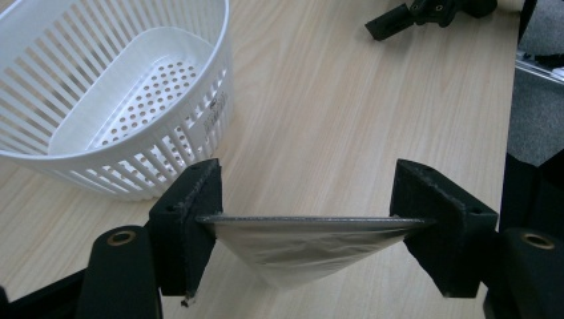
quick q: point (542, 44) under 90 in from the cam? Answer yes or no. yes
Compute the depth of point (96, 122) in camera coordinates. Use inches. 9.1 in
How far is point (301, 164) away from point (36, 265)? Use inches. 8.0 in
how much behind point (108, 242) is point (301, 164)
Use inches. 6.9 in
